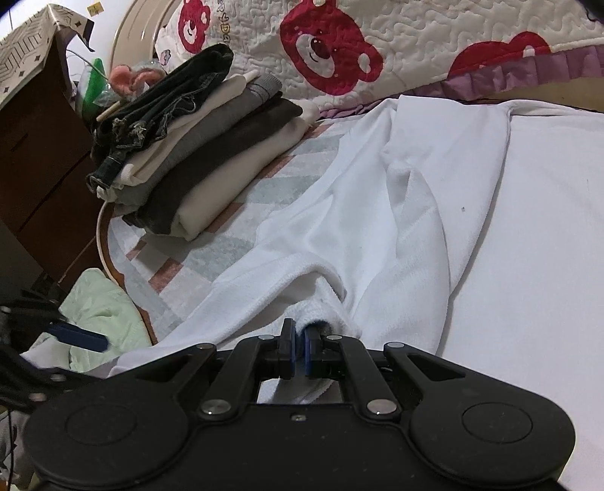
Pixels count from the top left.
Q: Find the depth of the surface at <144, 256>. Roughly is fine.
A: 48 cm
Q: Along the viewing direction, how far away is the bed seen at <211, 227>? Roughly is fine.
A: 41 cm
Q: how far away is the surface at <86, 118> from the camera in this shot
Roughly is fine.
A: 65 cm
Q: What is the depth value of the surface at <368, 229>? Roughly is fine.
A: 22 cm
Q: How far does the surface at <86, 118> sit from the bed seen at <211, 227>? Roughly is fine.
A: 75 cm
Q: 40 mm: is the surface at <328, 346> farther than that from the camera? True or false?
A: true
